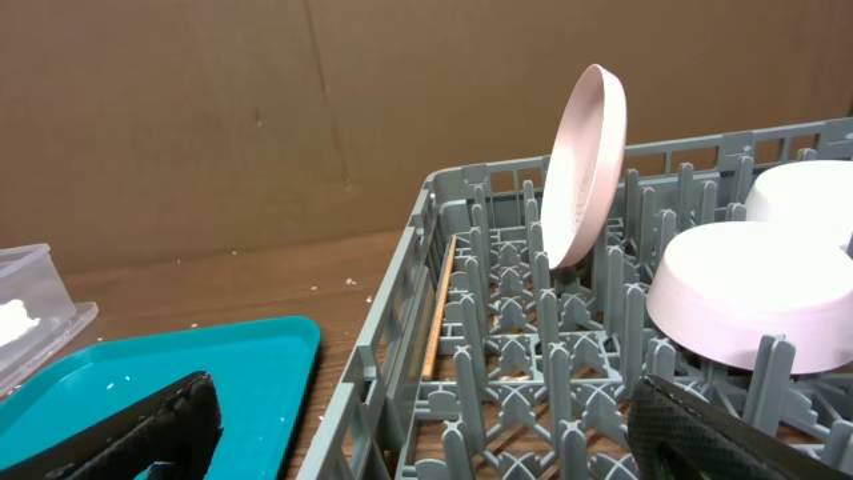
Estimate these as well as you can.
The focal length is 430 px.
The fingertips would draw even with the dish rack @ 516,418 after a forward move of 5.4 inches.
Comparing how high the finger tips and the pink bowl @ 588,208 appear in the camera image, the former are lower.
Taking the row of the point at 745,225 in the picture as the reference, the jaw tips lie below it.
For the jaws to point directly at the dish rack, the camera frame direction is down.
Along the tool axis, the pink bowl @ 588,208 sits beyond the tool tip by 8.8 inches.
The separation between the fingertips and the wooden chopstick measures 16.8 inches.
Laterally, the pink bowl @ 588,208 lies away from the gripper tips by 4.7 inches to the right.
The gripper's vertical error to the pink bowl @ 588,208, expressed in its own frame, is 1.6 inches down.
